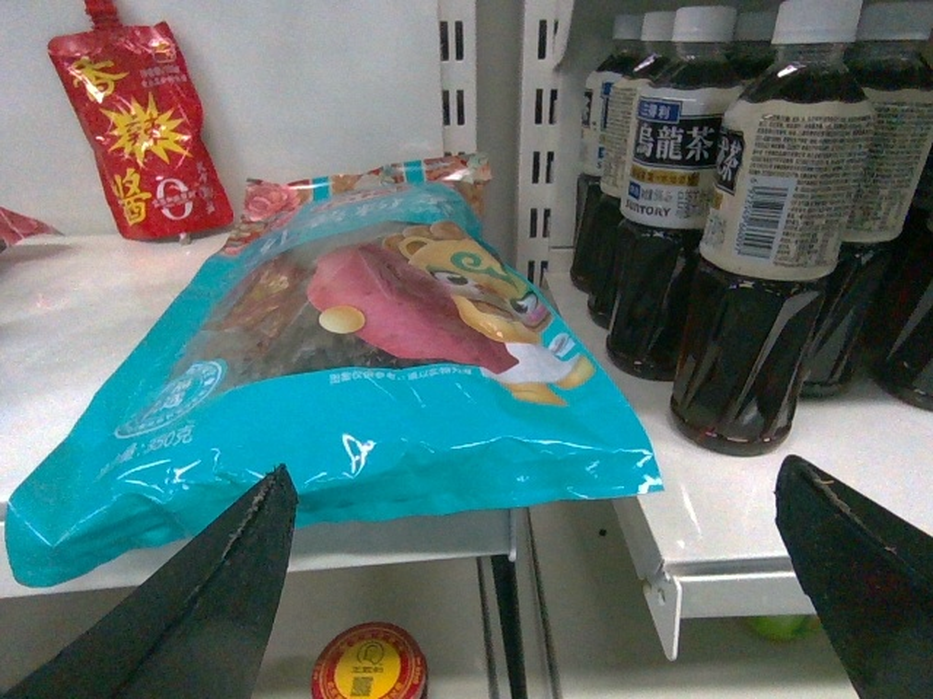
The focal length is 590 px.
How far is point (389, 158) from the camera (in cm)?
49.1
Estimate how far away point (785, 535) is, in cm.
9.8
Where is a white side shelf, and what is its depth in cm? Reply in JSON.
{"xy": [86, 291], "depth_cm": 39.3}
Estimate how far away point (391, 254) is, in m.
0.29
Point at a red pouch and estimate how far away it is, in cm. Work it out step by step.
Position in the image: (136, 133)
Edge pixels: (88, 140), (197, 97)
Size in the image = √((197 - 88)² + (140 - 97)²) = 117 px
Physical size ≈ 9.0 cm
Depth = focal length · physical size / size in the image = 590 · 9.0 / 117 = 45.4 cm
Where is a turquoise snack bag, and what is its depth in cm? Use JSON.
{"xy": [334, 395], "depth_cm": 20.1}
